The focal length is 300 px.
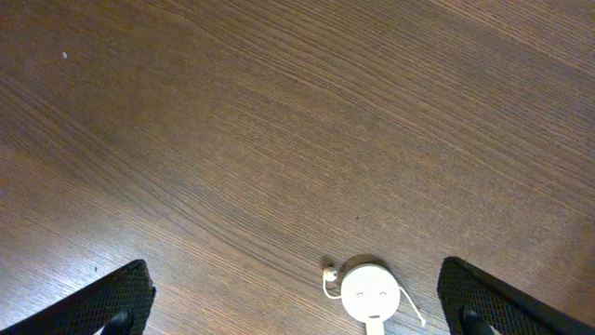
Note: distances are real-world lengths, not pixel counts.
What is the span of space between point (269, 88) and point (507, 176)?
22.1 centimetres

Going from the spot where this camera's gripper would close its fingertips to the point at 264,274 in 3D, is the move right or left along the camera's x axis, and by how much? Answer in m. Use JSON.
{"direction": "left", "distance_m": 0.031}

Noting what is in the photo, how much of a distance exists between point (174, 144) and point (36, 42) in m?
0.161

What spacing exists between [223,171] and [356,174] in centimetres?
11.9

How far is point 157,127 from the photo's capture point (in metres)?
0.274

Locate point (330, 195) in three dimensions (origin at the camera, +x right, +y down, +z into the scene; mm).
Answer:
(28, 24, 269)

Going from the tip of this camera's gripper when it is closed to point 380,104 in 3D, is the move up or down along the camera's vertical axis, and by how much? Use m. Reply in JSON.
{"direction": "up", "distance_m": 0.089}

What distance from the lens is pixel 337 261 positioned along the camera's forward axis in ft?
0.891

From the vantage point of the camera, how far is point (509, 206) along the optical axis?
261 mm

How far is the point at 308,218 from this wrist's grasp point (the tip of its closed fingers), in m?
0.176

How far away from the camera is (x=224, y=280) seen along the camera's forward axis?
0.280m

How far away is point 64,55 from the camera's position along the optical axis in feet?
0.905

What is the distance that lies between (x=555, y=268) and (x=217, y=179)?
30.9 centimetres

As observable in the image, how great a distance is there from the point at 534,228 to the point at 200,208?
29.6cm

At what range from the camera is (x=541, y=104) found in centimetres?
25.5

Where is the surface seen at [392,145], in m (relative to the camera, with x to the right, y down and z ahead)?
(0.082, -0.020, 0.263)

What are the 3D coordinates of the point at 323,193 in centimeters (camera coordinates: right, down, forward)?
(2.2, 2.2, 26.9)

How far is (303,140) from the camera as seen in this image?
26.7cm

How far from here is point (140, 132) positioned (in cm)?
27.6

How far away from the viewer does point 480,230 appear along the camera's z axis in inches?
10.35

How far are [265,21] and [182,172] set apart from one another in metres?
0.153

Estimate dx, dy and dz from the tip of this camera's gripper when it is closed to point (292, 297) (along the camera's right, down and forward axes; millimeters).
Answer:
(-5, 84, 181)
